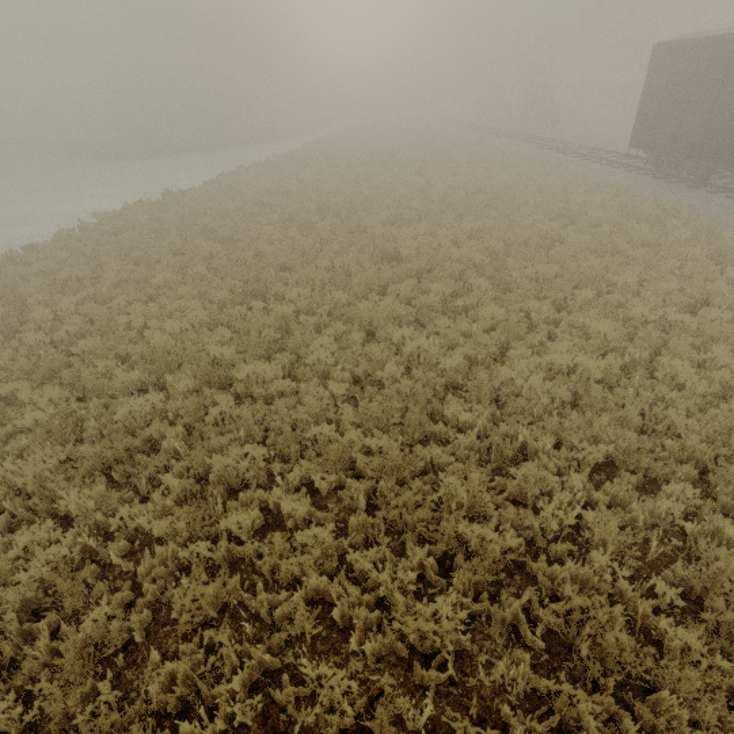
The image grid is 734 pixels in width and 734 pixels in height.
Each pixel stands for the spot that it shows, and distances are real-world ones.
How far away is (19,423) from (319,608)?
19.9 feet

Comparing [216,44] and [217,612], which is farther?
[216,44]

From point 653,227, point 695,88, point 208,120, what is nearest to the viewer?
point 653,227

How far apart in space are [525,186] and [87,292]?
19337mm

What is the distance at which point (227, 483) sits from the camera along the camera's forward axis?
626cm

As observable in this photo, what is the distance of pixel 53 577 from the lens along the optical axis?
4.96 meters

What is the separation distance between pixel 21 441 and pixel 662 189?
22.2 m

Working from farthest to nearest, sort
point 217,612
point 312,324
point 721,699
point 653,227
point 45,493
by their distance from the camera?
point 653,227
point 312,324
point 45,493
point 217,612
point 721,699

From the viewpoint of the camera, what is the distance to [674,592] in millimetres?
4728

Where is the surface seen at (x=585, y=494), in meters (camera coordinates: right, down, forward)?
(2.71, 1.59, 5.61)

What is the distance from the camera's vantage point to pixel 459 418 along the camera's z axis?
23.4 feet

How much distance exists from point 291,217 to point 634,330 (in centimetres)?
1347

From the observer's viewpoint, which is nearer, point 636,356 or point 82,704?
point 82,704

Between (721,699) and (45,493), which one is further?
(45,493)

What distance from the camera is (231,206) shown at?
806 inches

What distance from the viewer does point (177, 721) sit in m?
3.78

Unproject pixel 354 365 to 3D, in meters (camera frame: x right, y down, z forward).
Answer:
(-0.26, -0.03, 8.46)

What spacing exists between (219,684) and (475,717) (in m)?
2.44

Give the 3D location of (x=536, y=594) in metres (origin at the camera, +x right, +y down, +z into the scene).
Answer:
(1.83, 2.48, 4.88)

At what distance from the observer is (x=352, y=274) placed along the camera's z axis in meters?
12.6

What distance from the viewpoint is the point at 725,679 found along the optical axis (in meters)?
3.97

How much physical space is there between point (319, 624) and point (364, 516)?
1284 millimetres
